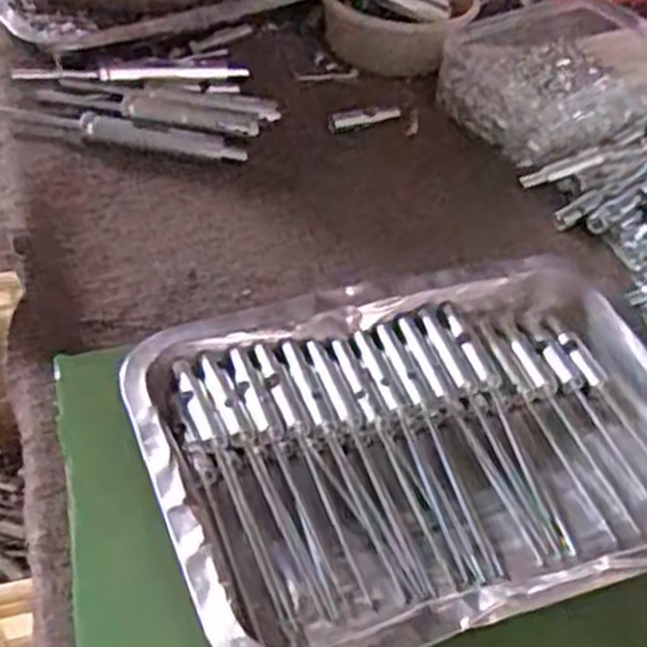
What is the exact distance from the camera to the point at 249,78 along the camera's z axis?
0.62m

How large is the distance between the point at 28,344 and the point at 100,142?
0.574 feet

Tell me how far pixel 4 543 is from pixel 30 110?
0.48m

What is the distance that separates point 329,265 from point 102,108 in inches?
7.44

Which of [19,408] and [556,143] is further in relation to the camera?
[556,143]

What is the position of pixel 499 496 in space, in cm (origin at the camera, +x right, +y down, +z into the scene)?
(7.8, 7.8, 39.5)

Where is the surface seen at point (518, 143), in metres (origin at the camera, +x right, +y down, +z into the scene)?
(0.125, -0.116, 0.586)

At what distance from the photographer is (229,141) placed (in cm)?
57.4

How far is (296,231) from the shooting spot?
522 millimetres

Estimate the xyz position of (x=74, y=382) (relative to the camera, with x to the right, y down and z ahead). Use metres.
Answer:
(-0.121, 0.029, 0.419)

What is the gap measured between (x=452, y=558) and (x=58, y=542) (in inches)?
6.56

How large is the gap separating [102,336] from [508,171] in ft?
0.94

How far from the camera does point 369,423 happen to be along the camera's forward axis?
1.317 feet

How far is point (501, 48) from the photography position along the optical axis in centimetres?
65.2

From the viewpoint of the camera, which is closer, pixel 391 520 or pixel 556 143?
pixel 391 520

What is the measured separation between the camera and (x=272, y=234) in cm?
51.8

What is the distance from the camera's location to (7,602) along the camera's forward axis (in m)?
0.62

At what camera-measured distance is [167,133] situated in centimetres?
56.5

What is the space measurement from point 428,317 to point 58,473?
194mm

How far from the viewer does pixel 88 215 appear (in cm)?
50.7
